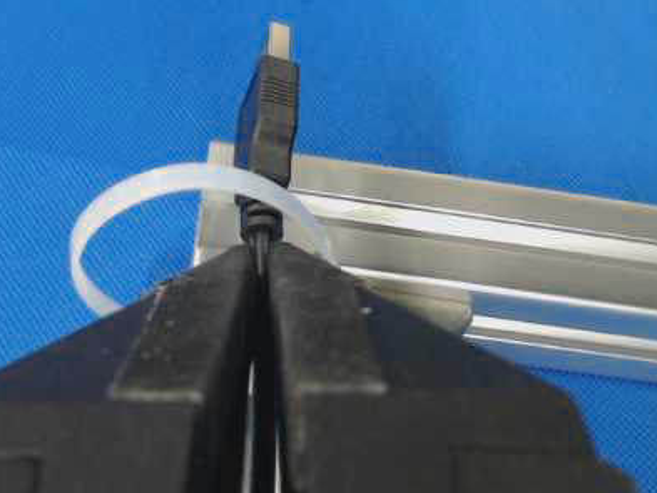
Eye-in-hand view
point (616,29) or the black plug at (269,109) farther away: point (616,29)
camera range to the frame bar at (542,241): 0.231m
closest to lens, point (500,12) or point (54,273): point (54,273)
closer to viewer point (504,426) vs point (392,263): point (504,426)
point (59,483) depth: 0.081m
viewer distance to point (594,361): 0.240m
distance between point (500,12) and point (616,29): 0.034m
